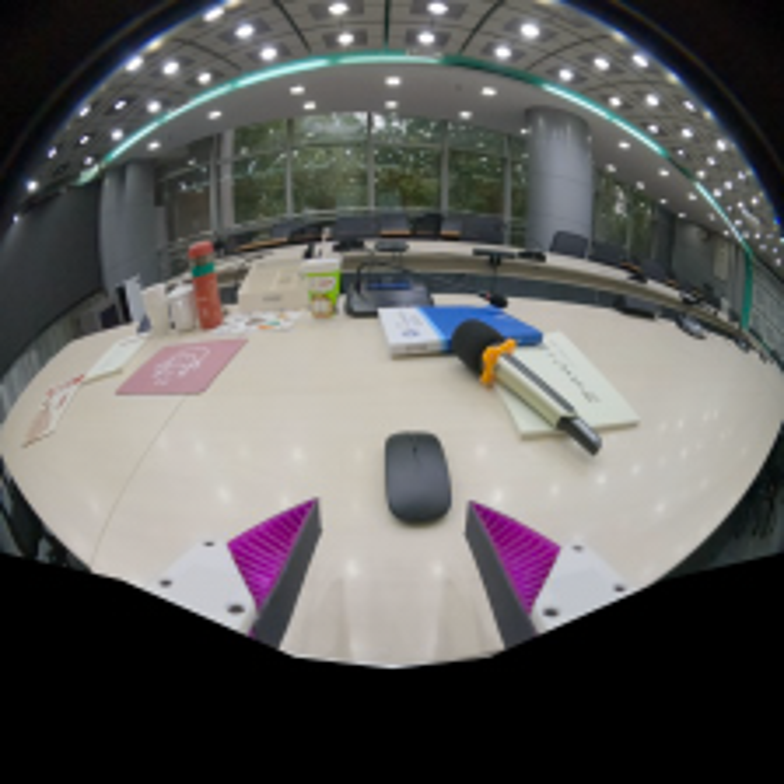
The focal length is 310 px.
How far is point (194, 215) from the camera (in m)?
3.81
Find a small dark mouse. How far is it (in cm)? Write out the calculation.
Position in the image: (418, 474)
Endpoints: (386, 477), (446, 477)
Span in pixels = 446 - 386 = 60 px
Actual span ≈ 5.2 cm
Depth = focal length · actual span / span in pixels = 310 · 5.2 / 60 = 26.9 cm
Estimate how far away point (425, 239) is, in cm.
277.3
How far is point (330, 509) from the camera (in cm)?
25.8
